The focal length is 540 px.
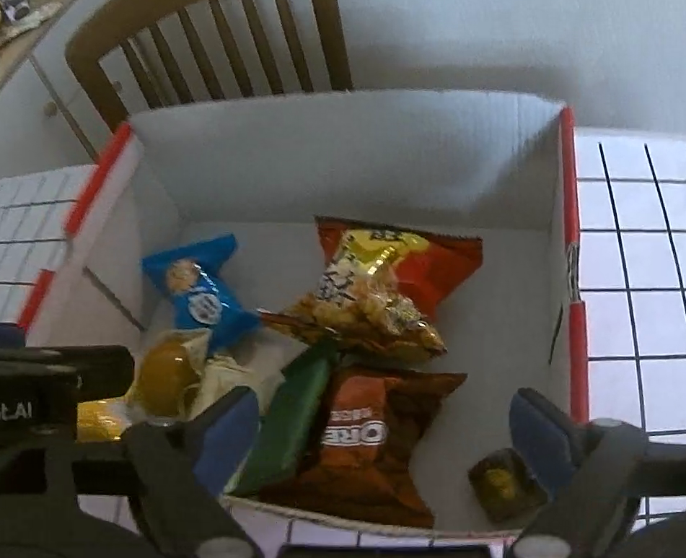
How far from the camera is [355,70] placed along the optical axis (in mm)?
1106

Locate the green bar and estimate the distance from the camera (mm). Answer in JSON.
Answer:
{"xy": [283, 423], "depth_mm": 254}

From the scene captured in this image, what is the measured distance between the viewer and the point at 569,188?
0.23m

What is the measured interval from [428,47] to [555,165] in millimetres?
859

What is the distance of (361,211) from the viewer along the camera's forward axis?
1.187 ft

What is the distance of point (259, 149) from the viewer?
1.095ft

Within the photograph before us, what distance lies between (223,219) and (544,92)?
955mm

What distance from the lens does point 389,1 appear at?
3.135ft

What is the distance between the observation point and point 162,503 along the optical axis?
0.07 metres

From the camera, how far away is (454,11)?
95.8cm

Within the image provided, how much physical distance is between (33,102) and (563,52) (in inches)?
40.61

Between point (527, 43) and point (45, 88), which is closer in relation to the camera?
point (45, 88)

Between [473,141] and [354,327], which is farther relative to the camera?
[473,141]

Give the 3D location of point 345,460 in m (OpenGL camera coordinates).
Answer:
(0.000, -0.083, -0.235)

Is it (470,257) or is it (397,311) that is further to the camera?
(470,257)

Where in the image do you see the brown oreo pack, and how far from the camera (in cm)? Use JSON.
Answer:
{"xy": [376, 441], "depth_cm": 23.4}

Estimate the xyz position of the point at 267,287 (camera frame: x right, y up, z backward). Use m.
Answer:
(-0.051, -0.006, -0.363)

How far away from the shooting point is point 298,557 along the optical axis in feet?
0.19

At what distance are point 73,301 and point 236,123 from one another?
147 millimetres
